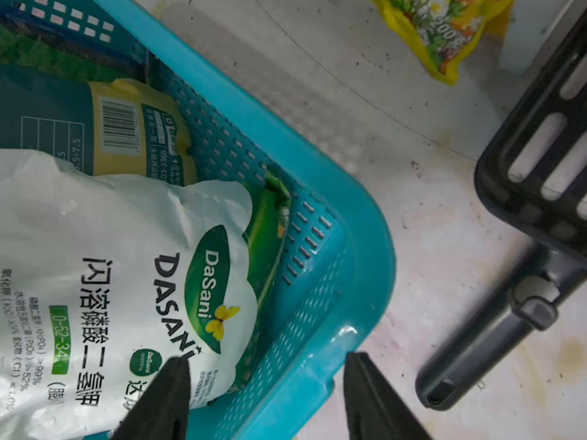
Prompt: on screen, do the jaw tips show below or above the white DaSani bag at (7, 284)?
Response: below

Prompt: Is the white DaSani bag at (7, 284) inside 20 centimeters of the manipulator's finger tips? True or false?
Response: true

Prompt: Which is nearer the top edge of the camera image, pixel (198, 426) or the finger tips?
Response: the finger tips

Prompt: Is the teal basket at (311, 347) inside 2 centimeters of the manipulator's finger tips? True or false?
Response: false

